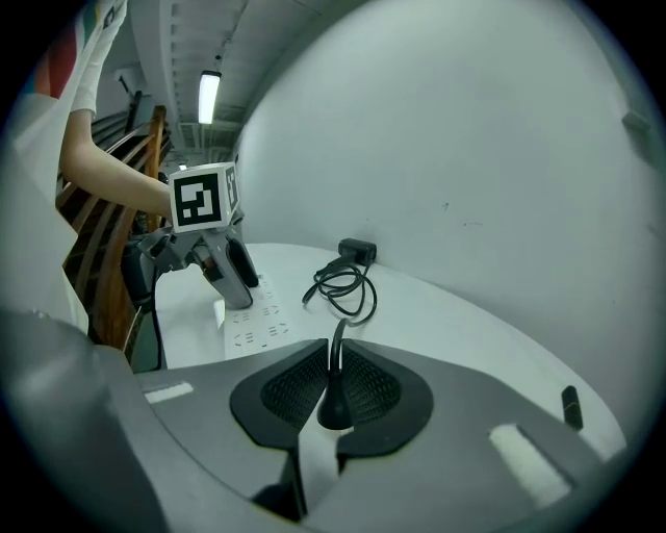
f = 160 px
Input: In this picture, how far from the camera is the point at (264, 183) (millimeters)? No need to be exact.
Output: About 1209 millimetres from the camera.
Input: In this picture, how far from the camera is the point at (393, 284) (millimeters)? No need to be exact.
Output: About 381 millimetres from the camera.
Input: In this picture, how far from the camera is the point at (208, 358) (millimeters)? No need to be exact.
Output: About 152 millimetres from the camera.
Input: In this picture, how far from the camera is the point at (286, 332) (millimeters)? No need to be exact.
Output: About 178 millimetres from the camera.
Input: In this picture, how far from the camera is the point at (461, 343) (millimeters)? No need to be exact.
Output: About 191 millimetres from the camera.
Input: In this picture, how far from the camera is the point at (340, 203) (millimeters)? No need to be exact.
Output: About 601 millimetres from the camera.
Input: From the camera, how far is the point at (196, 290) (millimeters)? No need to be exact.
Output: Roughly 281 millimetres.
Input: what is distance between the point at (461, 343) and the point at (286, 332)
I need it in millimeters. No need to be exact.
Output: Roughly 262 millimetres in a straight line.
